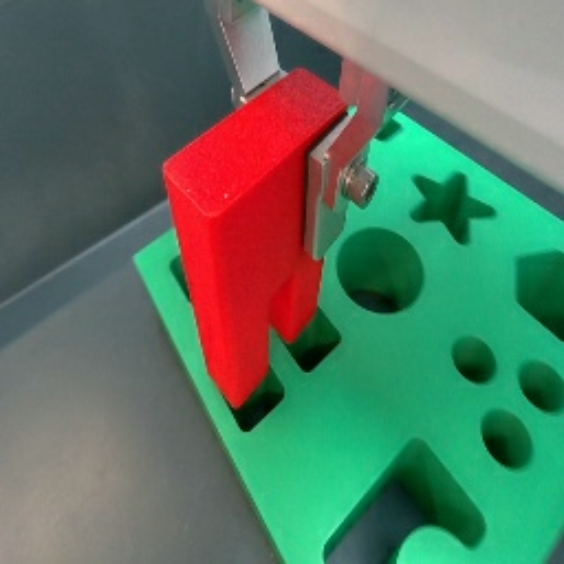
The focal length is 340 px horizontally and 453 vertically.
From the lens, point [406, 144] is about 26.9 cm away.
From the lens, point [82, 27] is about 24.4 cm away.
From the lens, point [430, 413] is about 16.7 cm away.
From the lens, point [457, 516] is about 16.1 cm away.
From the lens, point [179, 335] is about 19.7 cm away.
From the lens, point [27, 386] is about 24.3 cm away.
